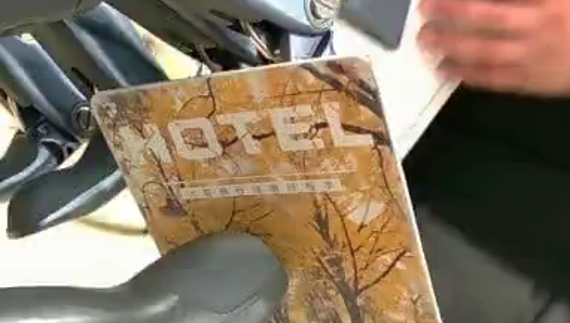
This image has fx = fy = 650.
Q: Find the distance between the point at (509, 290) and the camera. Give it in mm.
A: 602mm
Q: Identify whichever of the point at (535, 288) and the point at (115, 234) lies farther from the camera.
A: the point at (535, 288)
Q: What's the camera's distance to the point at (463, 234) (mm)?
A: 621mm
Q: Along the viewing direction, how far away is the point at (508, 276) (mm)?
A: 602mm
